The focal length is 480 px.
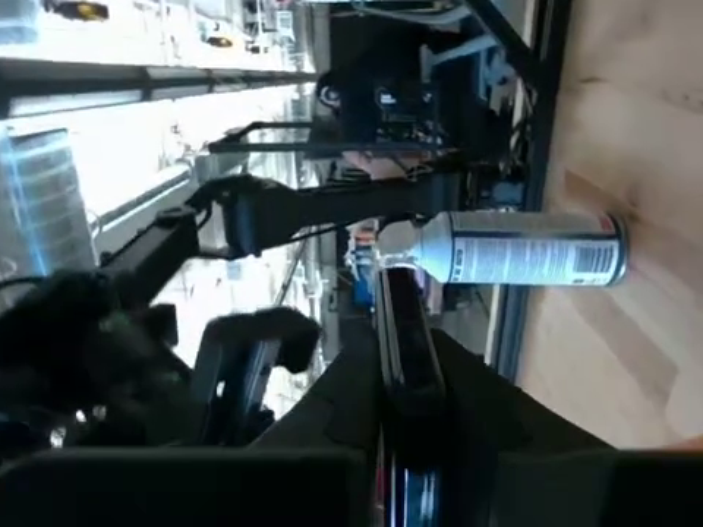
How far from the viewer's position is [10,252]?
281.0cm

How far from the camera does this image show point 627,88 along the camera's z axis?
412 mm

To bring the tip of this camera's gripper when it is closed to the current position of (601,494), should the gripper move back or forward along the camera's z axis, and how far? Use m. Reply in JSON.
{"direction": "back", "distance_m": 0.072}

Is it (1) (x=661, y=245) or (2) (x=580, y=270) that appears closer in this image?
(1) (x=661, y=245)

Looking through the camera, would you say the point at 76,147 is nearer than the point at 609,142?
No

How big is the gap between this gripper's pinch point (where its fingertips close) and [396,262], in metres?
0.321

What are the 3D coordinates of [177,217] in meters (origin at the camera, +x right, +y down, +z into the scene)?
(-0.174, -0.046, 0.480)

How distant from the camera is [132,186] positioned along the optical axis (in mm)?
3924

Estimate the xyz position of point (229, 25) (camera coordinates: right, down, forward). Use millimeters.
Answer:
(-1249, -2434, 4863)

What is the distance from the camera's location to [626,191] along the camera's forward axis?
412mm

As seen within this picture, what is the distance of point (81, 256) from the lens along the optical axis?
3.182 m

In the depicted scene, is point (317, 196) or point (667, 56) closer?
point (667, 56)

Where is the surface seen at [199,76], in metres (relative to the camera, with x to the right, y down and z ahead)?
(-1.299, -1.602, 4.088)

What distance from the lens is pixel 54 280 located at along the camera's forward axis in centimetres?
29.5

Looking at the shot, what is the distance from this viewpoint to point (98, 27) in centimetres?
380.9

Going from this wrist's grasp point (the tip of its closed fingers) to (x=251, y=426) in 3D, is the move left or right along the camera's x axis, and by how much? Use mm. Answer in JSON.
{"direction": "left", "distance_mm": 56}

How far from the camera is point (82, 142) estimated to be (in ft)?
10.658

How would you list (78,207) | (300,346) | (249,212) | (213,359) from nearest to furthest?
(213,359), (300,346), (249,212), (78,207)

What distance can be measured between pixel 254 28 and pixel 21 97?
3423 mm

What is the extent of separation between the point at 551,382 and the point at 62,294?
0.536 metres

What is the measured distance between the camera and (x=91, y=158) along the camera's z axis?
3.366 meters

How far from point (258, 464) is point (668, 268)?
39.9 cm

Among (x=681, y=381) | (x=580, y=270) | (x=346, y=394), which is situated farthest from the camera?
(x=580, y=270)

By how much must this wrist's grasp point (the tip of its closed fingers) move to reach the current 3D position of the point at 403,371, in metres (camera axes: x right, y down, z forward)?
(-0.003, -0.002, -0.029)

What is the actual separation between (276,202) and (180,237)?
0.122 m

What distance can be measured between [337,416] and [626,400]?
0.430 m
